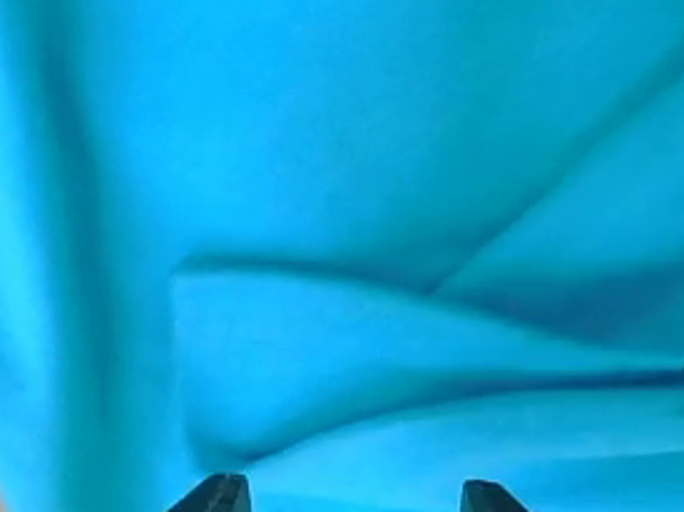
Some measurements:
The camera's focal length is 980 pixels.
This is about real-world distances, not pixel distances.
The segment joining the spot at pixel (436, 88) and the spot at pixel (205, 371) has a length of 7.6 cm.
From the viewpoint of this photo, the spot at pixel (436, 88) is 18.8 cm away.
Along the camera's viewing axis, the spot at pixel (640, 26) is 17.7 cm out.
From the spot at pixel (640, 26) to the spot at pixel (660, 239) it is 3.9 cm.
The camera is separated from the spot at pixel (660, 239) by 18.6 cm.
